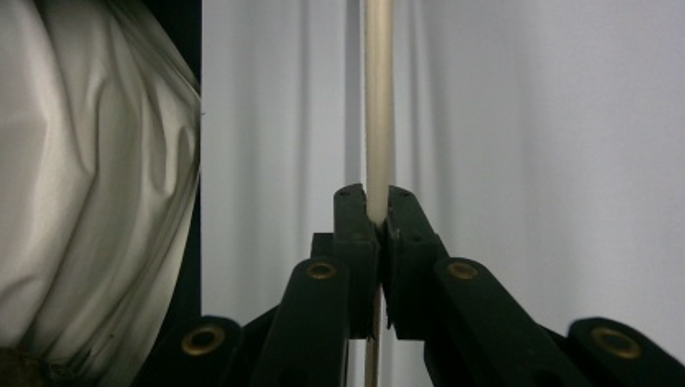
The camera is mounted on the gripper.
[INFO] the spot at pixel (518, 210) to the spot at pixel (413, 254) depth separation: 130 mm.
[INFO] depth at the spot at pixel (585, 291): 199 mm.
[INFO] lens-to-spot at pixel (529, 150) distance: 208 mm.
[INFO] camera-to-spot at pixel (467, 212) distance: 205 mm.
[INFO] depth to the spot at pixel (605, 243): 201 mm.
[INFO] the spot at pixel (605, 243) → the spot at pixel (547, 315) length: 53 mm.
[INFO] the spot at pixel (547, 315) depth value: 198 mm.
